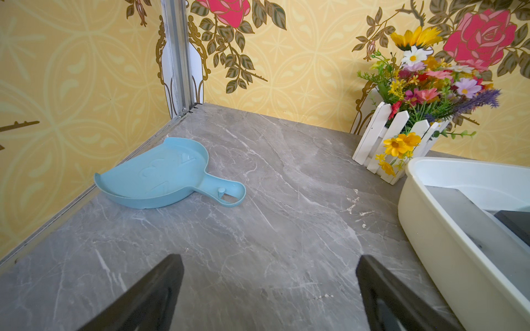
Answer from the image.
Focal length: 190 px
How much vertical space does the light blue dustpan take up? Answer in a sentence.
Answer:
It's 30 millimetres tall.
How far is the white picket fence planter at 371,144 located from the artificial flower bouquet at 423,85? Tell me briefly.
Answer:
Roughly 114 millimetres in a straight line.
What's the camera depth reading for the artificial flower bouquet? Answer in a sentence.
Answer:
Its depth is about 286 millimetres.
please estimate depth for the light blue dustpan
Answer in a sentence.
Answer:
It's 281 millimetres away.
